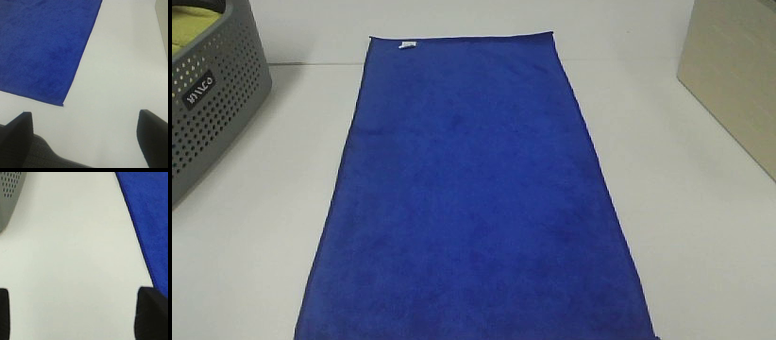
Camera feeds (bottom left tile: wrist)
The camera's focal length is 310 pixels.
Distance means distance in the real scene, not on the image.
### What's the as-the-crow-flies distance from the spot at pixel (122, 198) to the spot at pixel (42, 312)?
Around 0.230 metres.

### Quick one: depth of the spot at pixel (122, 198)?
Around 0.502 metres.

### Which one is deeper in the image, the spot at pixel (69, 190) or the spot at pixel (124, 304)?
The spot at pixel (69, 190).

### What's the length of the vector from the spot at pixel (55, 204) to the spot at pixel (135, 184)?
Around 0.140 metres.

